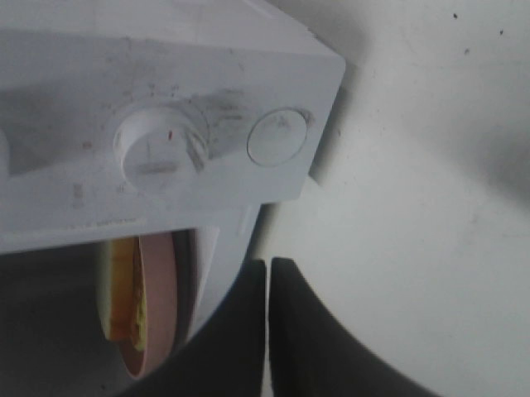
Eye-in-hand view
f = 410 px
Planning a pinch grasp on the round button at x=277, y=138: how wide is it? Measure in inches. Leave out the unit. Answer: 1.3
